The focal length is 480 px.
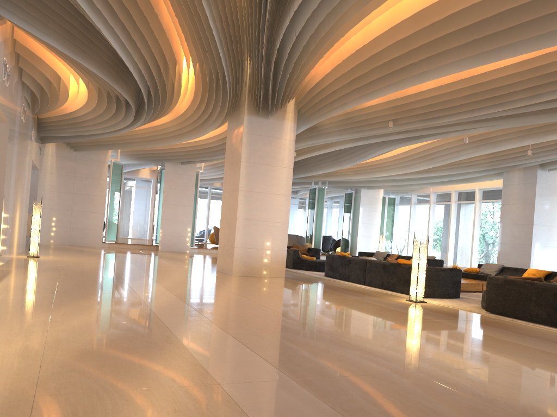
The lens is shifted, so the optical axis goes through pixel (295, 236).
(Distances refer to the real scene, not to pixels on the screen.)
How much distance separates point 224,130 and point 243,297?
27.5 ft

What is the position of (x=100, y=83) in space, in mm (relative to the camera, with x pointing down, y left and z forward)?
(-3208, 4069, 10100)

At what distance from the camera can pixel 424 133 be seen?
36.0ft

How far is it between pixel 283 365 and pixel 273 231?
7.41 m

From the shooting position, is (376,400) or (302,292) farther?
(302,292)

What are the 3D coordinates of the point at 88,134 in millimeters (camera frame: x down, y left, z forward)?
(-2998, 6057, 14165)

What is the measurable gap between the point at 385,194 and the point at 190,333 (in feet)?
72.2

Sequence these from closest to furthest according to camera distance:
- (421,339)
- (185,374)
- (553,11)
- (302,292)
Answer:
1. (185,374)
2. (421,339)
3. (553,11)
4. (302,292)

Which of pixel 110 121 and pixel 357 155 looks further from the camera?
pixel 357 155

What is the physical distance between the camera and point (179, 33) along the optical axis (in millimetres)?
7746

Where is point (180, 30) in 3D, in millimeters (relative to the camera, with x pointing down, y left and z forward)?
(-3345, 1866, 7833)

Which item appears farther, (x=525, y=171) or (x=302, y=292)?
(x=525, y=171)

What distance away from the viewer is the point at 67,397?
255 cm

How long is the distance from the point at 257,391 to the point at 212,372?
46 centimetres

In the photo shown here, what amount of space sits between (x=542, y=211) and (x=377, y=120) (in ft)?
22.8

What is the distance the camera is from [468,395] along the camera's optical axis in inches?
124

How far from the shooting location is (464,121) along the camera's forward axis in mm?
10151

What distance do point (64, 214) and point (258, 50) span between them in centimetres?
1282

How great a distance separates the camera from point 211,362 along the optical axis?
344cm

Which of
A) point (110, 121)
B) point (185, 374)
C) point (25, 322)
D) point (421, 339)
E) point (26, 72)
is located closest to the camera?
point (185, 374)

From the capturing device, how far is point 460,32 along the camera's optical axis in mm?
6415

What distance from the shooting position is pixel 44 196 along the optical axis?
17.6m

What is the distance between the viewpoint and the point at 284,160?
1089 cm
